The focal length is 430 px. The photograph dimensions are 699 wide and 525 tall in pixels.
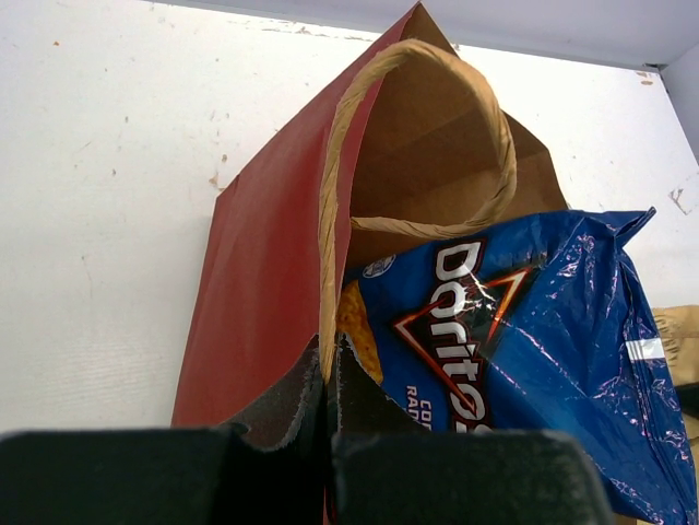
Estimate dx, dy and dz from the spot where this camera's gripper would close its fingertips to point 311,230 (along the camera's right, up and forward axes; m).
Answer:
(-0.011, 0.040, 0.032)

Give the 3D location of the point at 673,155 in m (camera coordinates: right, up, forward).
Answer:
(0.540, 0.188, 0.717)

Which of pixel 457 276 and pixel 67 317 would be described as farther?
pixel 67 317

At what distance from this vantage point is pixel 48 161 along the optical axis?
0.40 m

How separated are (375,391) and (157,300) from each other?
1.140 ft

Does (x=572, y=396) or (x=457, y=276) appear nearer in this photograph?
(x=572, y=396)

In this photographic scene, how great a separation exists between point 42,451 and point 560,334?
0.25 meters

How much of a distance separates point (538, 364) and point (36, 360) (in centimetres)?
37.7

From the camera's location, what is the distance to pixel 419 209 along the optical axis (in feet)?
1.05

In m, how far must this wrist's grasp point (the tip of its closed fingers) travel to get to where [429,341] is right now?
0.14

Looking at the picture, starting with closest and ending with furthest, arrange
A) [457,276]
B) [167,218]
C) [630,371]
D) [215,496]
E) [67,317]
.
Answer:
[215,496] < [630,371] < [457,276] < [67,317] < [167,218]

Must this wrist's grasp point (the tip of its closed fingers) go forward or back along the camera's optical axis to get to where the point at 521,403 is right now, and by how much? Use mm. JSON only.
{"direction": "forward", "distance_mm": 76}

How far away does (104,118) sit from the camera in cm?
42.5

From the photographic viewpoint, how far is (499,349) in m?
0.24

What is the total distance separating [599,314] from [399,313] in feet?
0.40

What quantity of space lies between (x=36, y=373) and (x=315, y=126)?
308 mm

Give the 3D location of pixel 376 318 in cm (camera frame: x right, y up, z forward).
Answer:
(1.4, -3.9, 31.3)

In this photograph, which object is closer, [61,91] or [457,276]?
[457,276]

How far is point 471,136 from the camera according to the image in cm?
25.0

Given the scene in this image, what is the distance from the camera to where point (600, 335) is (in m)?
0.23

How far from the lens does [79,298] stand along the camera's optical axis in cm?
36.6

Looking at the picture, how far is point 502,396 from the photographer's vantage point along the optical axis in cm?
23.2

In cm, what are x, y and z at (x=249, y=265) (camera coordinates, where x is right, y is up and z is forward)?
(-6.0, 0.0, 24.0)

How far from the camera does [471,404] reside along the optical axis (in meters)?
0.25

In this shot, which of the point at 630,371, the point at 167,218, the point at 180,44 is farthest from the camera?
the point at 180,44

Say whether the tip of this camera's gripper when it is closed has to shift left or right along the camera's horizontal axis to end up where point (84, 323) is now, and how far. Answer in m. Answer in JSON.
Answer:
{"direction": "left", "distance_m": 0.225}

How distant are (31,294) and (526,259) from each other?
39.1cm
